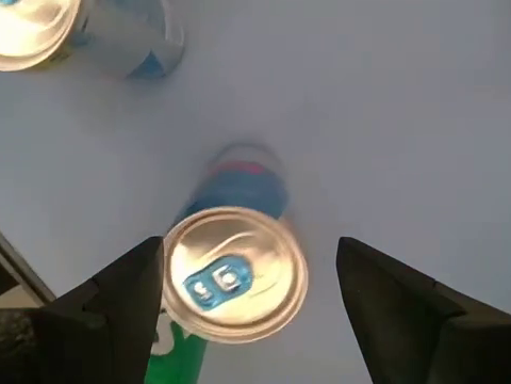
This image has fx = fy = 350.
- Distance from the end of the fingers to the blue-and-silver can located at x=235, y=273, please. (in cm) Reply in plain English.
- Straight-line range from the fingertips to the blue-and-silver can located at x=235, y=273: 1.1 centimetres.
